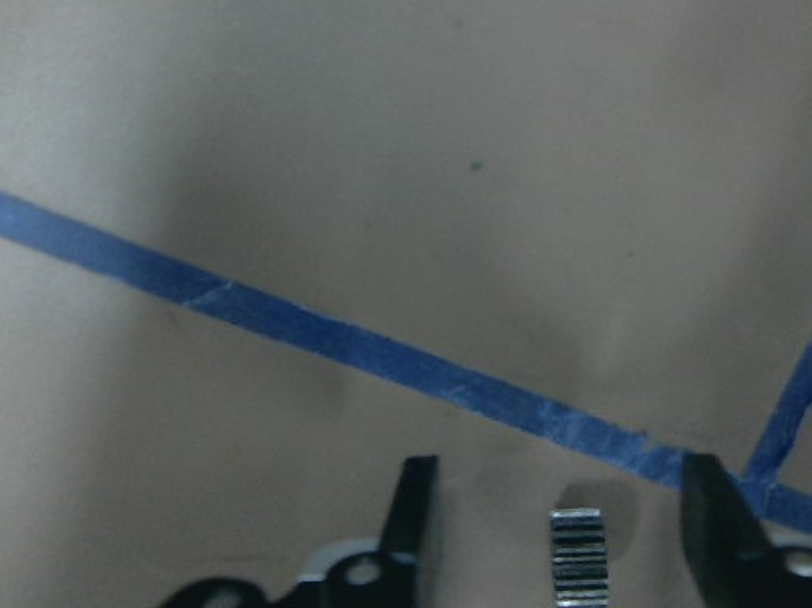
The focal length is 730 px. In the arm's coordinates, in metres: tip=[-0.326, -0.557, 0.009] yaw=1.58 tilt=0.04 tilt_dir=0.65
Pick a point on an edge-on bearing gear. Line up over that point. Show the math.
Edge-on bearing gear: pixel (577, 558)
Where the gripper would land: (552, 457)
Error right in the image ≈ 0.006 m
Error up in the image ≈ -0.026 m
Image right, in the arm's axes = (cos(yaw), sin(yaw)) = (cos(1.58), sin(1.58)) = (-0.009, 1.000)
Image up, in the arm's axes = (-sin(yaw), cos(yaw)) = (-1.000, -0.009)
Move = error right · image right + error up · image up = 0.006 · (-0.009, 1.000) + (-0.026) · (-1.000, -0.009) = (0.026, 0.006) m
New position = tip + move = (-0.326, -0.557) + (0.026, 0.006) = (-0.300, -0.551) m
Distance to move = √(0.026² + 0.006²) = 0.027 m
Lined up to begin with (within 0.02 m)? 0.027 ≥ 0.02, so no
